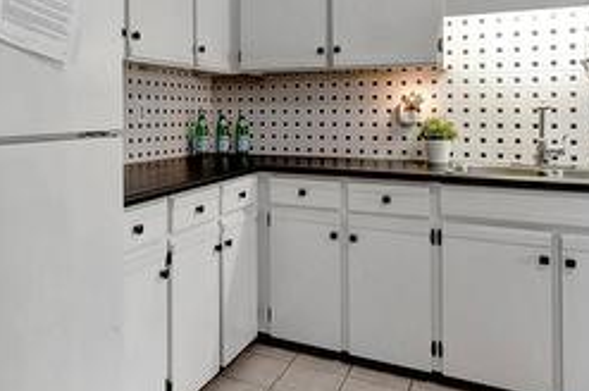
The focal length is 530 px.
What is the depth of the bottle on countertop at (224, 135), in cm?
330.5
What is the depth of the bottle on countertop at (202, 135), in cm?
318.4
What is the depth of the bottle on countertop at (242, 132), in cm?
328.7
